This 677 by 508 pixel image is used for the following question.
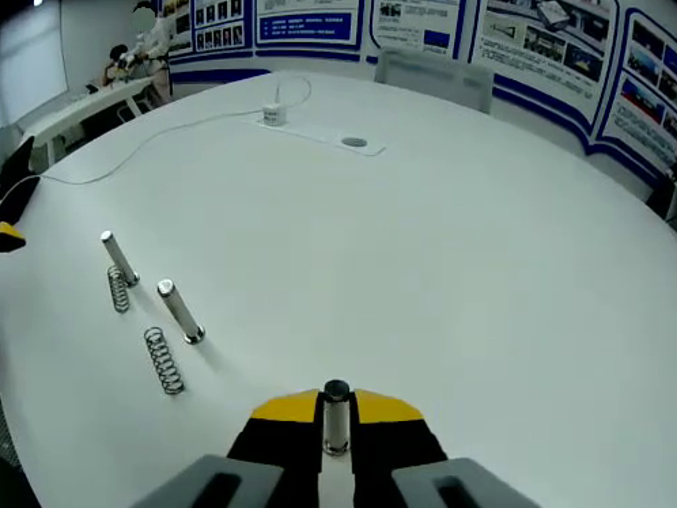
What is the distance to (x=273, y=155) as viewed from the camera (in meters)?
0.399

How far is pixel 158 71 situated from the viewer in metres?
1.672

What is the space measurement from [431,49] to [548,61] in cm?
82.4

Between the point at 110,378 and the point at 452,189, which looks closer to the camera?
the point at 110,378

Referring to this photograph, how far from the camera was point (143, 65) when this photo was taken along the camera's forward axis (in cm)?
161.3

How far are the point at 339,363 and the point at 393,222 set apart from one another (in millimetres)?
166

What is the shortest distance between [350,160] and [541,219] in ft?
0.952

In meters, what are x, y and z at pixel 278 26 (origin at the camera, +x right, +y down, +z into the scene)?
(-0.552, -2.090, 1.980)

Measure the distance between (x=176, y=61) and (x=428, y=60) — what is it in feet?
12.917

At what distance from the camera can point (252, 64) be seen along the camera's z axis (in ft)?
7.913

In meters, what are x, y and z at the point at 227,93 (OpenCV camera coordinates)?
(-0.336, -0.490, 0.728)

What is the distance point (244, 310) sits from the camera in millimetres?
208

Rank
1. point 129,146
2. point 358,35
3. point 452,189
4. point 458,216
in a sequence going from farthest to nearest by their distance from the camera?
1. point 358,35
2. point 129,146
3. point 452,189
4. point 458,216

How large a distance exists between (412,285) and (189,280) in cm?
19.2

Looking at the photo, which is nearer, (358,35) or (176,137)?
(176,137)

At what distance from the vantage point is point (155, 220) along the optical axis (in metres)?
0.281

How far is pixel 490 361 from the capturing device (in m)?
0.184

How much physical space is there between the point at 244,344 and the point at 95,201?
353mm

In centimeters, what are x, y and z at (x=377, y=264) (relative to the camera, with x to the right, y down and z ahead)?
(3.4, 0.9, 25.1)

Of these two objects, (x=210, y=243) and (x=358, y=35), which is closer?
(x=210, y=243)

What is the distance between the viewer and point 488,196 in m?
0.357

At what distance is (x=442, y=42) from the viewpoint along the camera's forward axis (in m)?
1.475

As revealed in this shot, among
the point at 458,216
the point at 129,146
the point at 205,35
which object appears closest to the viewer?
the point at 458,216
